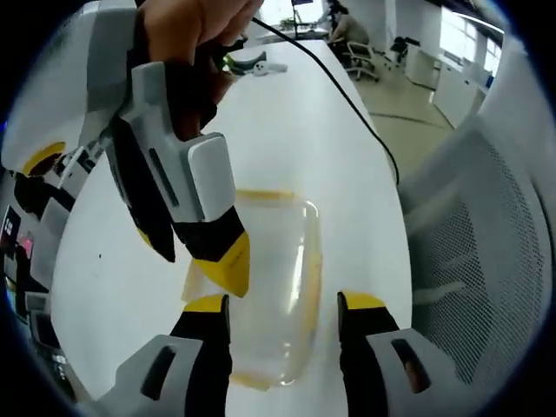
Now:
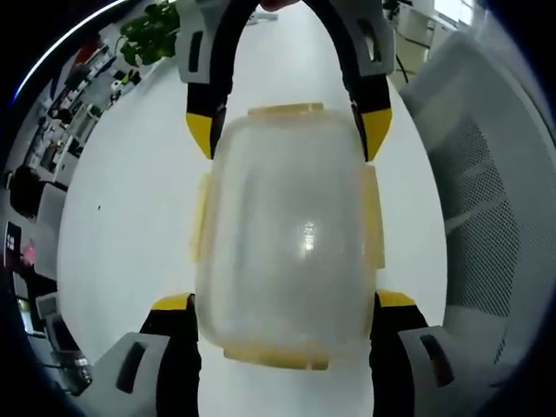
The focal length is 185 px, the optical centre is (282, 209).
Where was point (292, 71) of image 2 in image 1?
[288, 158]
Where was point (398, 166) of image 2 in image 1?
[375, 287]
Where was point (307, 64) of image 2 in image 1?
[305, 148]
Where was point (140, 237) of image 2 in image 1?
[138, 306]
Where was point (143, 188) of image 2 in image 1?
[141, 261]
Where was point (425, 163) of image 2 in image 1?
[405, 279]
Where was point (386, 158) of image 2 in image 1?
[364, 279]
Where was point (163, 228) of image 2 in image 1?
[159, 307]
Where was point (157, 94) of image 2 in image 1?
hidden
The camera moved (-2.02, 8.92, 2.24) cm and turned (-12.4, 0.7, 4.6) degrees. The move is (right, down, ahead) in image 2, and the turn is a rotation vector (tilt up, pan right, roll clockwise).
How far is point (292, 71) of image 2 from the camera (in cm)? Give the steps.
In image 1: (288, 158)
Lens distortion: too large to triangulate
Depth by eye ~ 25.5 cm
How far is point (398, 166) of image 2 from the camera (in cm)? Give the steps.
In image 1: (375, 287)
Lens distortion: too large to triangulate
Depth by eye ~ 17.6 cm
